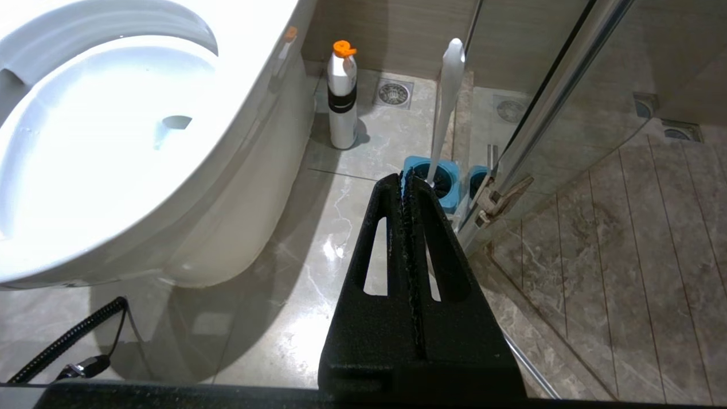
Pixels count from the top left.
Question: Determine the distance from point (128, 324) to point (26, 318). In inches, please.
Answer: 7.7

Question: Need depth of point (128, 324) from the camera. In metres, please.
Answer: 0.699

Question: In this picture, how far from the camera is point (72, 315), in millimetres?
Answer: 705

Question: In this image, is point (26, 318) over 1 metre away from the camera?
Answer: nope

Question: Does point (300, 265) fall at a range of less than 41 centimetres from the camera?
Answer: nope

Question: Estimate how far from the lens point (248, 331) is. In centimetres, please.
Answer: 69.2

